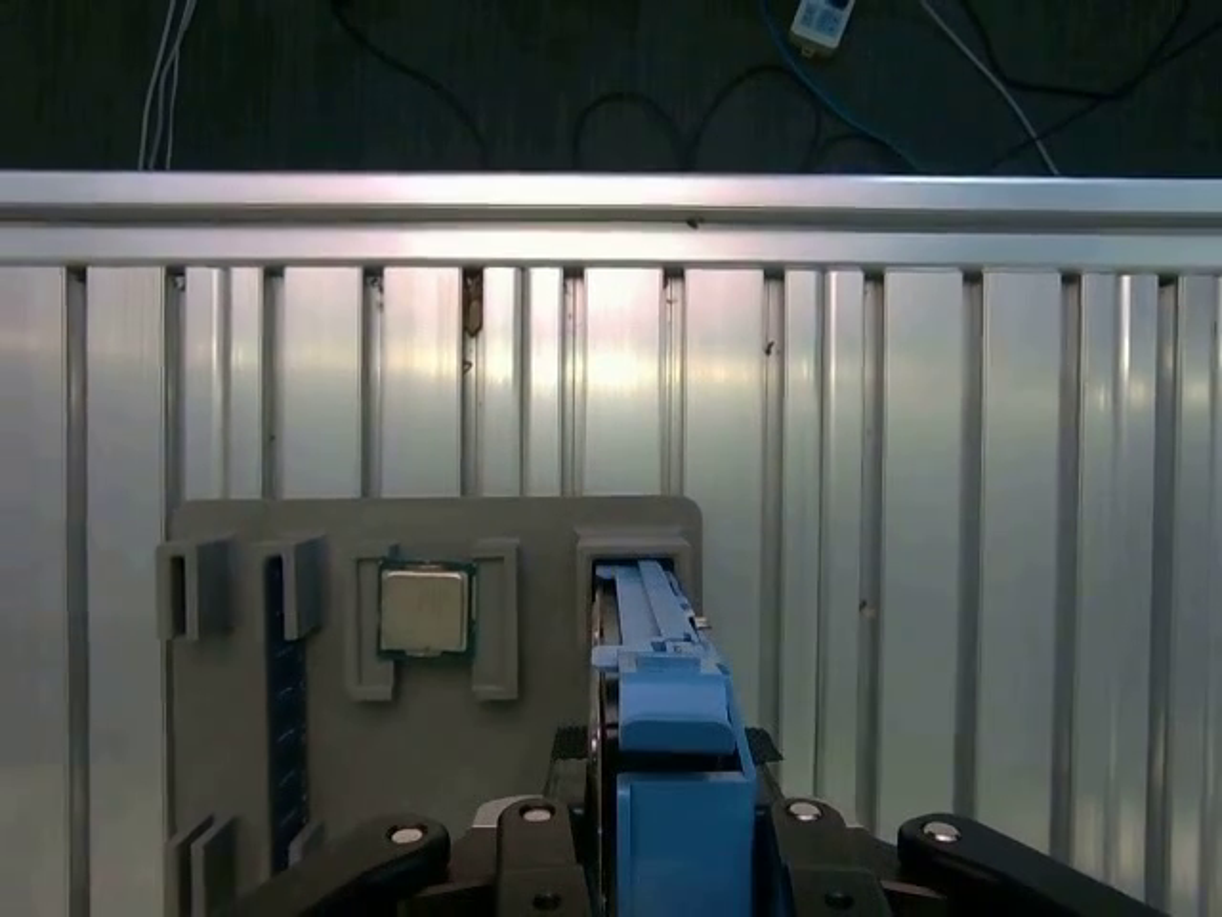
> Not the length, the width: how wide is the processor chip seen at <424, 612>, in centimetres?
Roughly 3.3 cm.
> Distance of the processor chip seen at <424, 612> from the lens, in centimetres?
Roughly 28.1 cm.
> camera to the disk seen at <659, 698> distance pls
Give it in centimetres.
Roughly 12.5 cm.
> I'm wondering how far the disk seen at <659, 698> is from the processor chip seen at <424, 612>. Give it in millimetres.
Roughly 175 mm.
